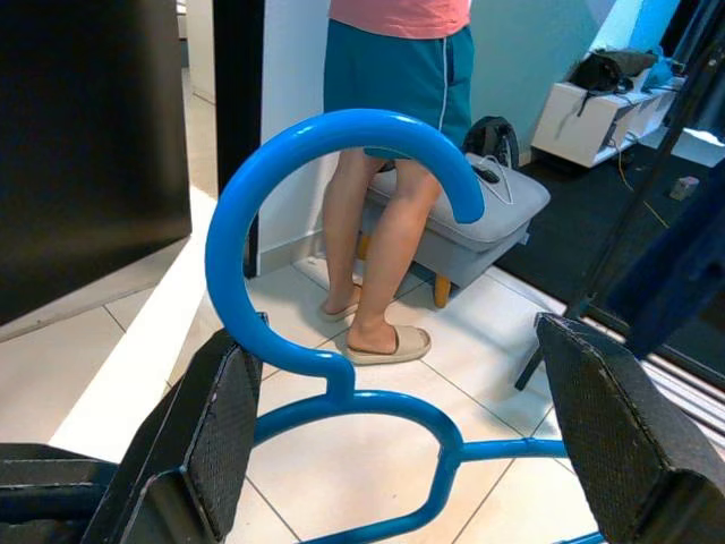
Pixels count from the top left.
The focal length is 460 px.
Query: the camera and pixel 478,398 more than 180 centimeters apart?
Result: Nope
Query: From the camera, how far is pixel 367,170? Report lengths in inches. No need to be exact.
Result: Somewhere near 42 inches.
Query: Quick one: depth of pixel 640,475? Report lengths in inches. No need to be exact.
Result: Roughly 3 inches from the viewpoint.
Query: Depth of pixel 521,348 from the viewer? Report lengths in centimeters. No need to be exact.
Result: Approximately 127 centimeters.
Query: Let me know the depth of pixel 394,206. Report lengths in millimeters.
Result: The camera is 1006 millimeters from pixel 394,206.
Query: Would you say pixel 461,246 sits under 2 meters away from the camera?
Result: Yep
